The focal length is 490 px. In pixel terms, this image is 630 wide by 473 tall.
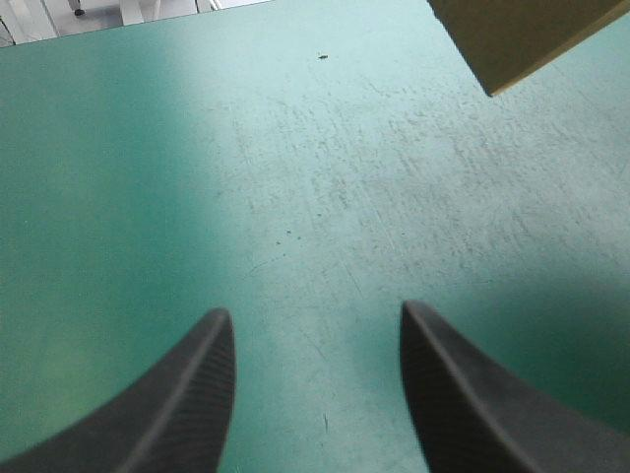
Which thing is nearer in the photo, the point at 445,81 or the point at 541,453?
the point at 541,453

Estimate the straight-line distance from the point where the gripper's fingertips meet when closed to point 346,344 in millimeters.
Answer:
203

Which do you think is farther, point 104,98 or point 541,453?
point 104,98

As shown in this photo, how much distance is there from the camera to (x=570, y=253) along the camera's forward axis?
351 millimetres

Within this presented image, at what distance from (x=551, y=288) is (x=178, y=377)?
1.023 ft

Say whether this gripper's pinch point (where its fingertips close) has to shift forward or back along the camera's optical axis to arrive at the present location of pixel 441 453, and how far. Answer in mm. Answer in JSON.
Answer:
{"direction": "back", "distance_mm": 29}

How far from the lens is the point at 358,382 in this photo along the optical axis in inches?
11.72

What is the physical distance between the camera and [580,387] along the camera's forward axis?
288 millimetres

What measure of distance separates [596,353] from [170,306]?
277mm

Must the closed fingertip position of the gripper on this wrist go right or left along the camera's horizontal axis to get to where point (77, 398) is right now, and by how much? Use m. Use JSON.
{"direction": "left", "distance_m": 0.146}

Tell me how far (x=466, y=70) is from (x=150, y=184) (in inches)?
13.26

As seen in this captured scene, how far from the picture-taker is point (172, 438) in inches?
2.92

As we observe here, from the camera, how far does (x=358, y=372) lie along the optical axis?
11.88 inches

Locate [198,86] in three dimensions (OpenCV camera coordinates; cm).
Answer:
(-12.1, -13.5, 52.3)

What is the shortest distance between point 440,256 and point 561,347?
94 millimetres

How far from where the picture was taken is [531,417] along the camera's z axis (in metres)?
0.070

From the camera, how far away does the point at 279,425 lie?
0.933 ft

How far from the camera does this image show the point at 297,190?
0.410 metres

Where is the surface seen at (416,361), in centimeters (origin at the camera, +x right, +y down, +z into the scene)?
(2.2, 3.2, 10.4)

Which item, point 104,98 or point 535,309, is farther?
point 104,98

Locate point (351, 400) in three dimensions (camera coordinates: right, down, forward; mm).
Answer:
(24, 112, 291)

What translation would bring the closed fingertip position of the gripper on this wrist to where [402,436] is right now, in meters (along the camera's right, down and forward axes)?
(0.050, 0.095, 0.156)

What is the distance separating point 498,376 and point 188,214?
34.5 cm

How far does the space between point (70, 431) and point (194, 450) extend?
0.024m

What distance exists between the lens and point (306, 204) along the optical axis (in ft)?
1.307

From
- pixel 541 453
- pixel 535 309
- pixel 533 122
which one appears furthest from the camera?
pixel 533 122

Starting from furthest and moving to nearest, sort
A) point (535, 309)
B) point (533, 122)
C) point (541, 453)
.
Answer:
point (533, 122) > point (535, 309) > point (541, 453)
